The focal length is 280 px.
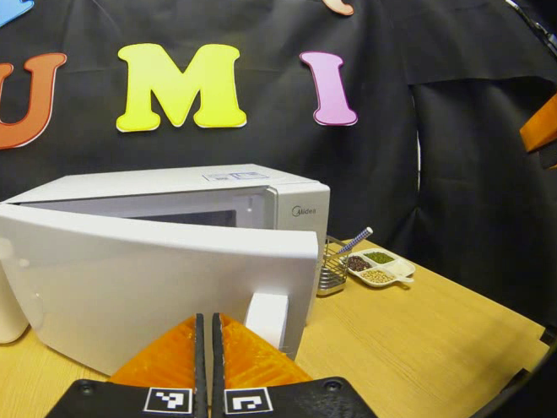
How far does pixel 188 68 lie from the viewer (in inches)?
23.77

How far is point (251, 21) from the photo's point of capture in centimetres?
65.0

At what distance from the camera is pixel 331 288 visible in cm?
46.7

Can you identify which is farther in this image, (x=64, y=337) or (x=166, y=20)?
(x=166, y=20)

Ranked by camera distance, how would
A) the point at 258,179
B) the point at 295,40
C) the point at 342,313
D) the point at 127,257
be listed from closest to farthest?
the point at 127,257 < the point at 258,179 < the point at 342,313 < the point at 295,40

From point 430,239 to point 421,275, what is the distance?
1.373 ft

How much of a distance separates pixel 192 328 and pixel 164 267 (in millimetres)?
44

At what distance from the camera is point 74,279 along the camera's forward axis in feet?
0.488

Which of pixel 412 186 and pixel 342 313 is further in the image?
pixel 412 186

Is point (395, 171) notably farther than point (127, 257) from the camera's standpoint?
Yes

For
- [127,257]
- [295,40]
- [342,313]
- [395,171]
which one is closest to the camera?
[127,257]

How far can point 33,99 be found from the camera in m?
0.397

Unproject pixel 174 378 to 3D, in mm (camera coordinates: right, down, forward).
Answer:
(-34, 73, 77)

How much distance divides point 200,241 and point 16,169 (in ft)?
2.095

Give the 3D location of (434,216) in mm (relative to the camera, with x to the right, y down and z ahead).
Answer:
(578, 35, 873)

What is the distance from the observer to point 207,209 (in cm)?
28.6

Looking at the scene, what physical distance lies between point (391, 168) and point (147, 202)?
839 mm

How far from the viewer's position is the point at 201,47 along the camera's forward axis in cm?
60.4

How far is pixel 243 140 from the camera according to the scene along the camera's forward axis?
71.2cm

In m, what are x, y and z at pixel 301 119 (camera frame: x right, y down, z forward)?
(0.079, -0.298, 0.762)

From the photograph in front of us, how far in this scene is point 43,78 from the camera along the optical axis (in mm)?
400

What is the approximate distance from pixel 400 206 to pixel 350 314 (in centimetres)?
63.8

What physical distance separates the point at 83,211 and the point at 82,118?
0.460m
